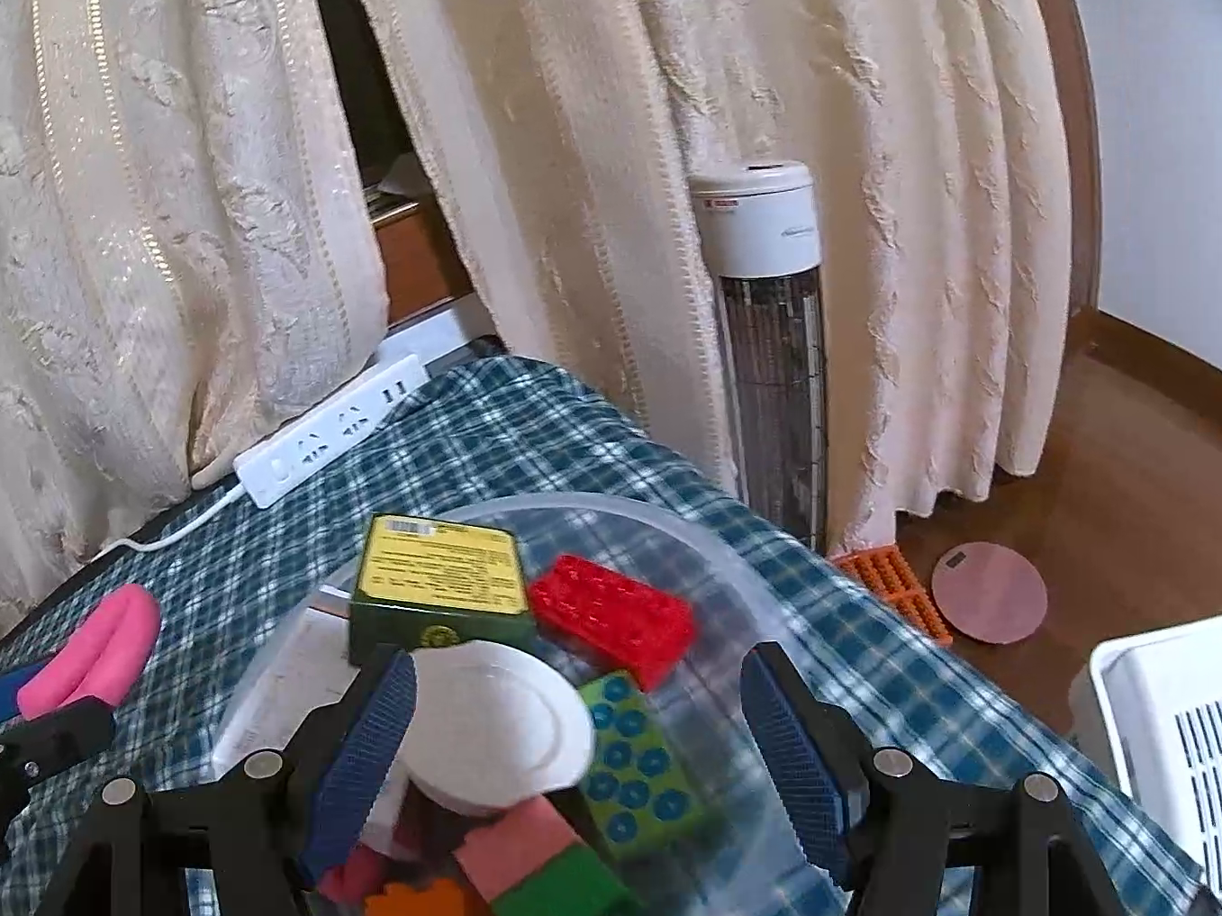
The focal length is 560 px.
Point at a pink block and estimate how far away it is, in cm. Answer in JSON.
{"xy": [520, 848], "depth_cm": 12.6}
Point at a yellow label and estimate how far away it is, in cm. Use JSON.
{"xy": [444, 583], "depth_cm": 19.3}
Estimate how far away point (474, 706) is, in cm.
15.9
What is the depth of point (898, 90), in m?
0.508
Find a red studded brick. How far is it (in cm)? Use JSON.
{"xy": [615, 614], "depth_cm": 19.6}
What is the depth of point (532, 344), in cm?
53.1
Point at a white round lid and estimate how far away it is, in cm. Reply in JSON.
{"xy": [502, 736], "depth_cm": 15.4}
